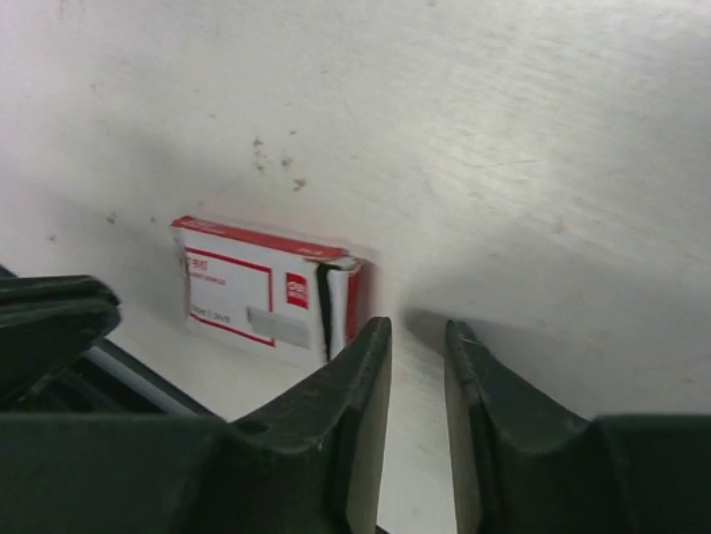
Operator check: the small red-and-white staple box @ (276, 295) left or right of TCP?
Left.
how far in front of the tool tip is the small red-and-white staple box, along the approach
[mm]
Approx. 15 mm.
